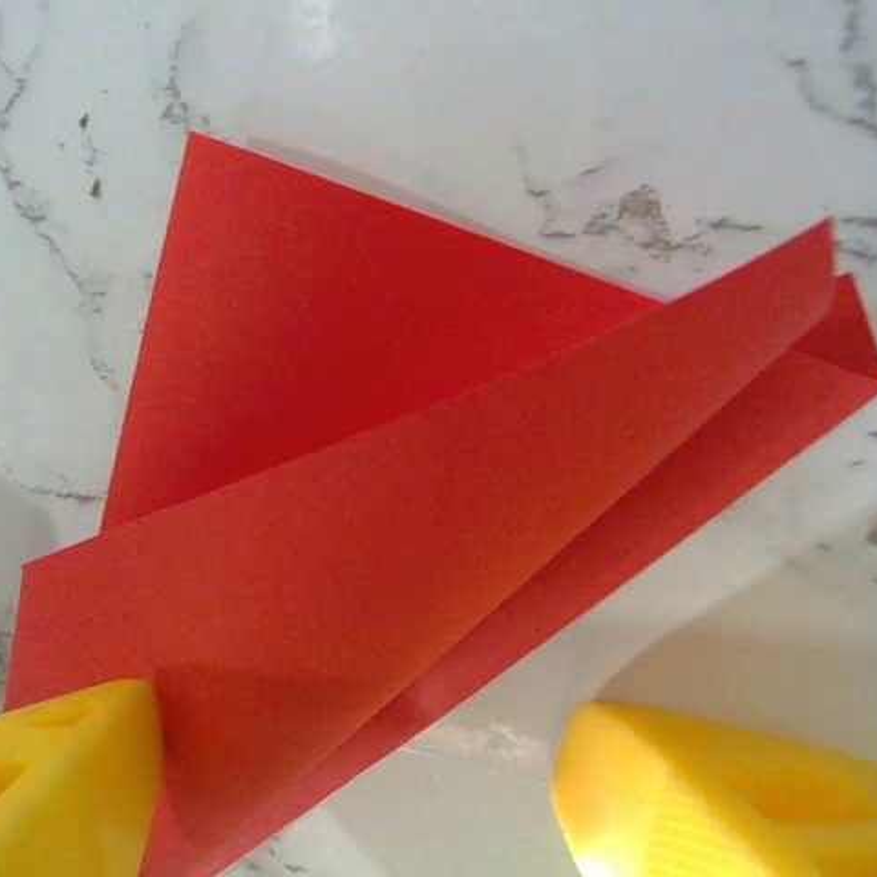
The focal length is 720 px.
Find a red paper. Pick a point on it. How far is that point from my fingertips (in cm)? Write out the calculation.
Where the fingertips would meet: at (375, 722), depth: about 9.3 cm
Red paper: at (413, 437), depth: about 7.7 cm
Forward = object depth - fingertip depth = 7.7 - 9.3 = -1.6 cm
Right of the fingertips: about 0.4 cm
Down from the fingertips: about -3.7 cm
Total distance = sqrt(forward^2 + right^2 + down^2) = sqrt((-1.6)^2 + 0.4^2 + (-3.7)^2) = 4.1 cm
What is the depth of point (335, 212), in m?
0.090
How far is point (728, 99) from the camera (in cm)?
7.3
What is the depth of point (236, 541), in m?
0.089
